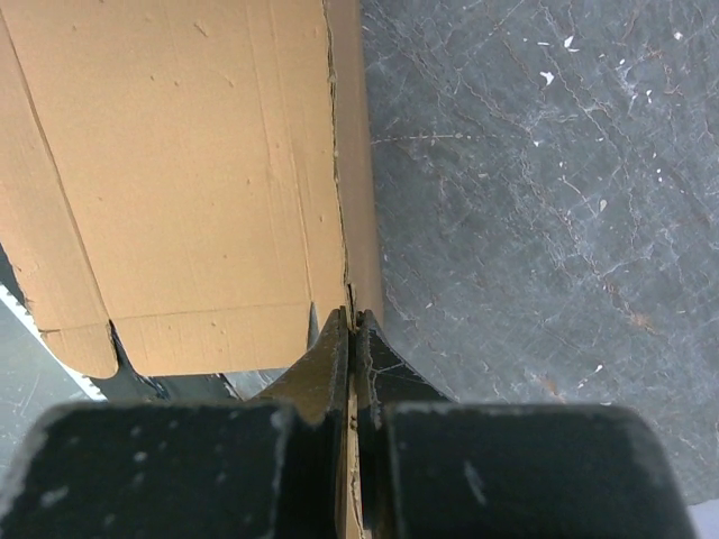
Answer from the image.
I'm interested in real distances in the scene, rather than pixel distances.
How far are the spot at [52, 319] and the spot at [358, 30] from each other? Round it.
~14in.

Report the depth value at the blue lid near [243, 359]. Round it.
I don't see any blue lid in this image.

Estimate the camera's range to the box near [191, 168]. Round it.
~13in.

